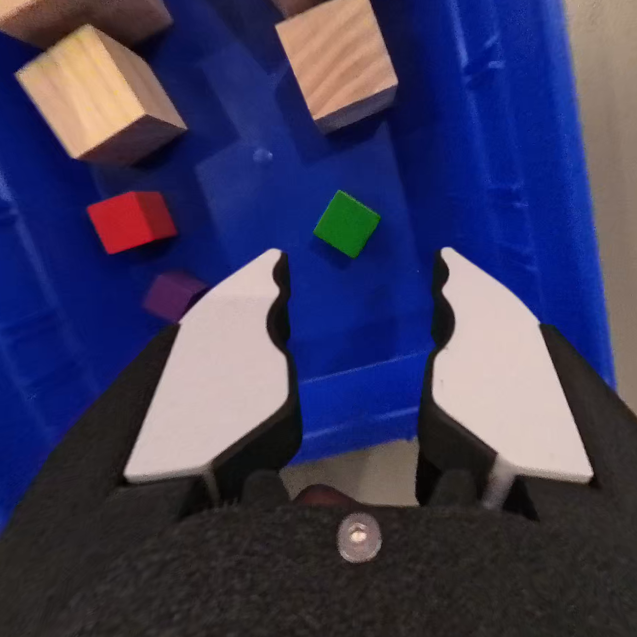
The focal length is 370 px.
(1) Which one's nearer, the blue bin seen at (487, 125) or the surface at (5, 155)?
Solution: The blue bin seen at (487, 125)
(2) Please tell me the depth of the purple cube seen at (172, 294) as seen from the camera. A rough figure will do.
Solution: Approximately 20 centimeters
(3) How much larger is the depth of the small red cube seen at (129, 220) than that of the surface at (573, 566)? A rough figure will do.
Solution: Approximately 14 centimeters
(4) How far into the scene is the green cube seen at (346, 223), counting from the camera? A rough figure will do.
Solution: Approximately 18 centimeters
